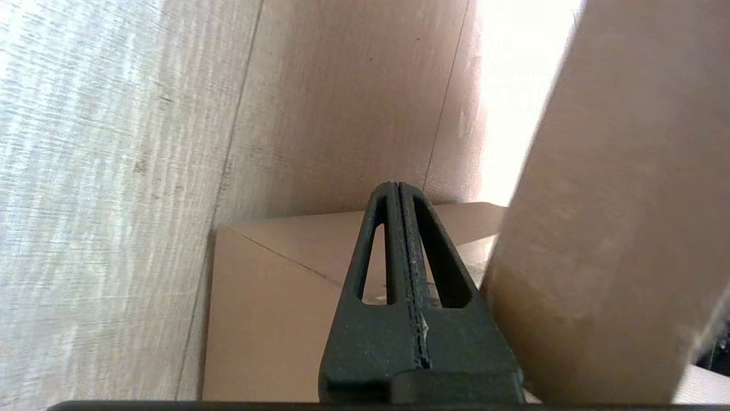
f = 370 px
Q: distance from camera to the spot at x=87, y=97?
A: 16.4 cm
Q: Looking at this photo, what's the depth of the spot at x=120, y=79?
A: 16.9 cm
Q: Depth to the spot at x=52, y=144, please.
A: 15.8 cm
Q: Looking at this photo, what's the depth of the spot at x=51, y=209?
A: 16.0 cm
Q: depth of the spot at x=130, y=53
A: 17.0 cm
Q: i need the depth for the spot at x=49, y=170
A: 15.8 cm
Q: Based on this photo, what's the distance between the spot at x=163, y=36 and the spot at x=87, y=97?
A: 4.5 cm
